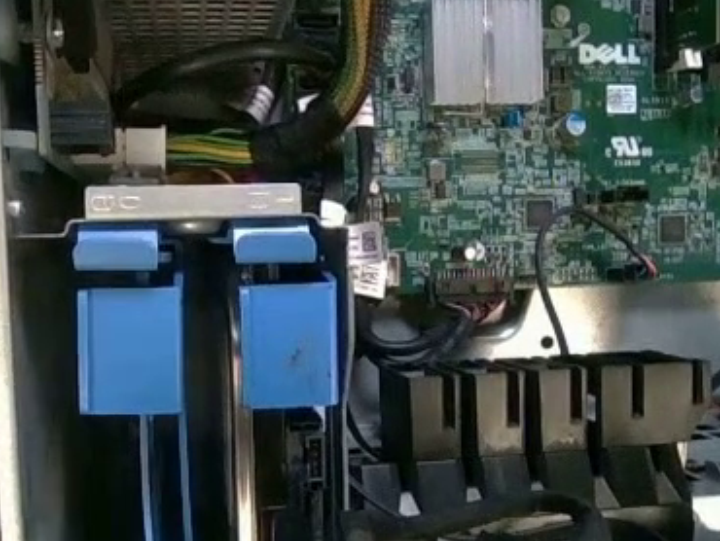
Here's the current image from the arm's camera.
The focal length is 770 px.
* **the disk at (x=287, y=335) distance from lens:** 161 millimetres
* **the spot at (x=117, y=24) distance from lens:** 209 millimetres
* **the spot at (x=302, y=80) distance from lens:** 288 millimetres
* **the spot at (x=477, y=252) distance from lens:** 315 millimetres
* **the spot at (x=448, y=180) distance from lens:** 313 millimetres
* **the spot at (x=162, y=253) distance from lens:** 168 millimetres
